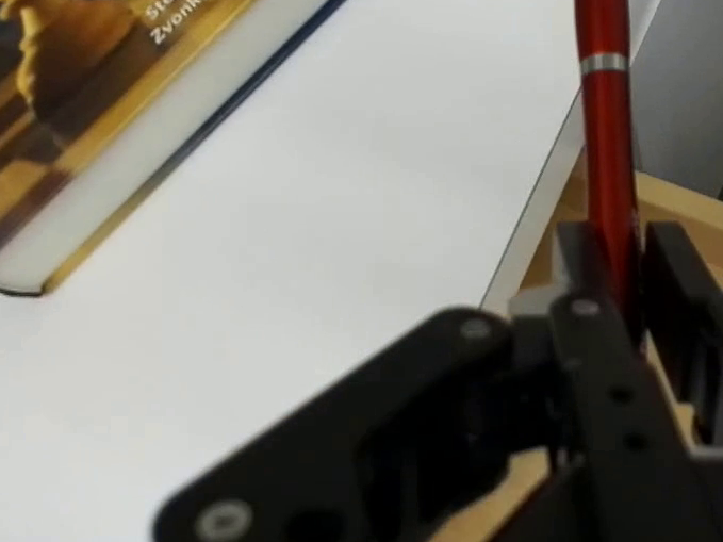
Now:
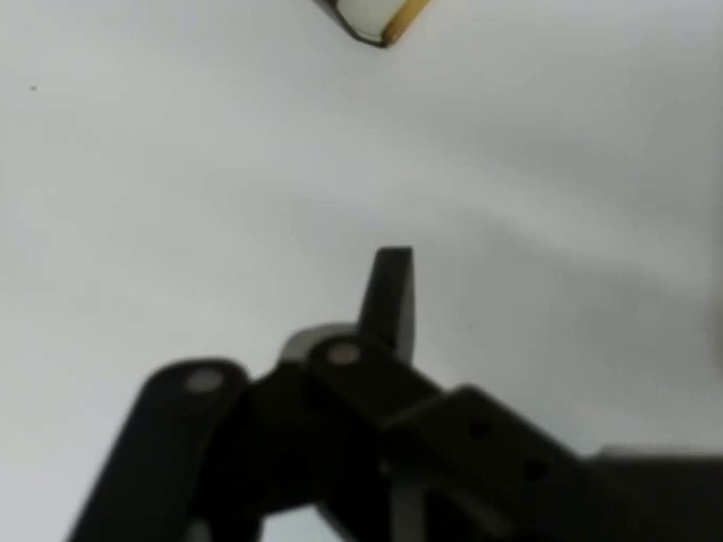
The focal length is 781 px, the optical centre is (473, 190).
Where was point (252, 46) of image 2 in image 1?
out of view
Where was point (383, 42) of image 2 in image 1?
[40, 292]
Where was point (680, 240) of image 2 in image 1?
hidden
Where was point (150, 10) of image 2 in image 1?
out of view
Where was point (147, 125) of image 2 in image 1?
out of view
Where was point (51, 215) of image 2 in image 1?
out of view
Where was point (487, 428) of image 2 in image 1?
on the gripper
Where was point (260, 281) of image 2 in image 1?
out of view
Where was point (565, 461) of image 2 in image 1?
on the gripper
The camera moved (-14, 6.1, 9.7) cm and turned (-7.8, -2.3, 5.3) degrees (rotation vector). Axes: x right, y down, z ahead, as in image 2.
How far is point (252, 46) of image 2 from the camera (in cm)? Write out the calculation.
Match in image 1: out of view, so can't triangulate
Depth by eye ≈ 26.9 cm
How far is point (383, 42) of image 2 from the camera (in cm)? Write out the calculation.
Match in image 1: (40, 292)
Lens distortion: small
Without the rotation = (40, 292) rotated by (7.8, 2.3, -5.3) degrees = (91, 221)
Parallax in x = 91 - 383 = -292 px
Pixels from centre = 91 - 473 = -382 px
Depth = (focal length · move right - pixels from centre · move ahead) / parallax = (781 · (-14) - (-382) · 9.7) / (-292) = (-10934 - (-3705.4)) / (-292) = -7228.6 / (-292) = 24.8 cm
